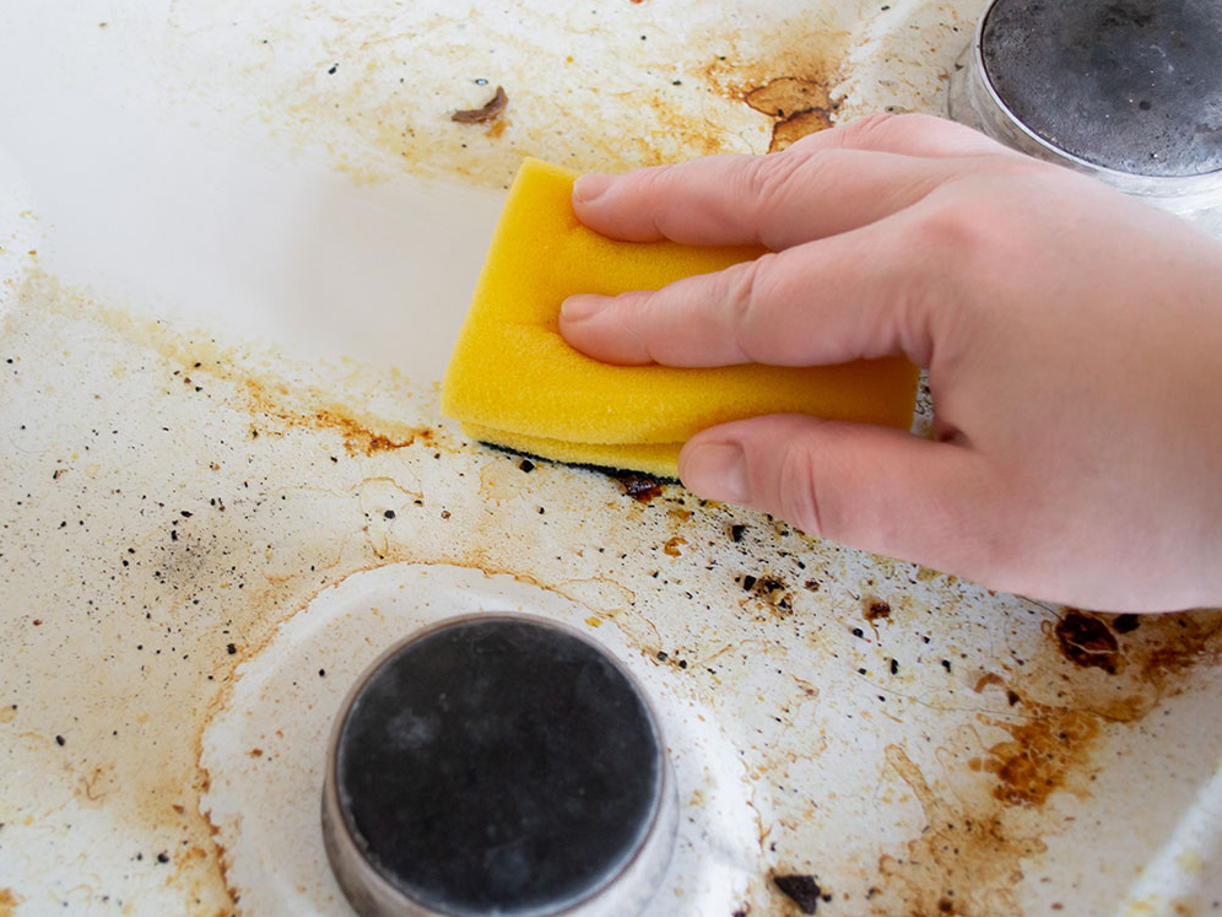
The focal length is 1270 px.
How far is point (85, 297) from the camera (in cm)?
28.3
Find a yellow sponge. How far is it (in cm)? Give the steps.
Pixel: (599, 395)
Opposite edges: (466, 316), (904, 429)
Size in the image = √((904 - 466)² + (429 - 316)²) = 452 px
True size ≈ 8.8 cm
Distance from the camera = focal length × true size / size in the image = 1270 × 8.8 / 452 = 24.7 cm
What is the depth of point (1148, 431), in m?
0.20
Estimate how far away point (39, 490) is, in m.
0.26
